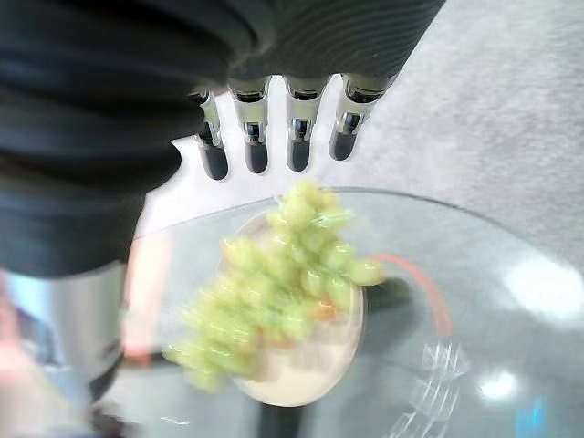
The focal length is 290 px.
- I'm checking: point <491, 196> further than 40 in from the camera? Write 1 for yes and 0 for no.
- 0
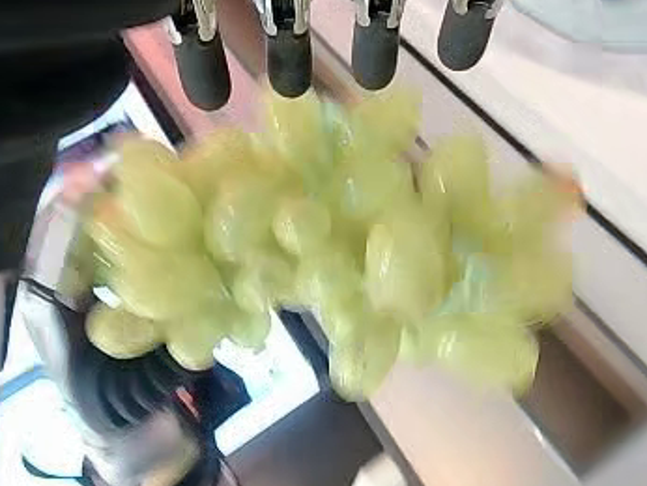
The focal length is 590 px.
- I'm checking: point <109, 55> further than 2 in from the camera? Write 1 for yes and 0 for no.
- 1
